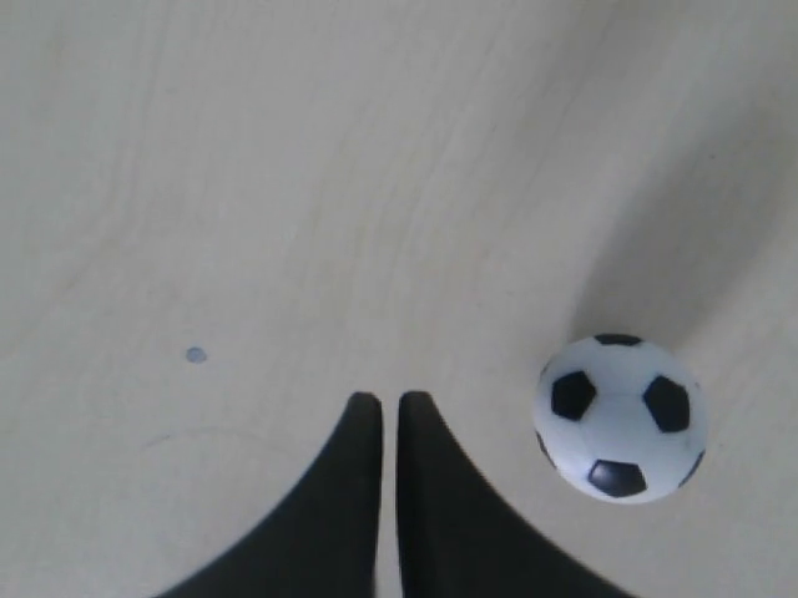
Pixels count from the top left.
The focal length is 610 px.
Hey, is the soccer ball within 23 millimetres of your fingertips right now? Return a boolean.
false
